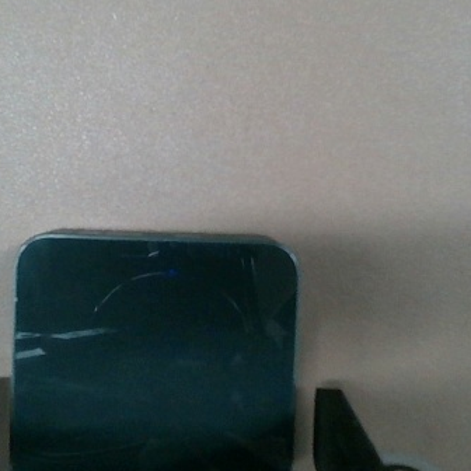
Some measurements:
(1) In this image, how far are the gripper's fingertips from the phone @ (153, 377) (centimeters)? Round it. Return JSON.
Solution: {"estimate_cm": 3}
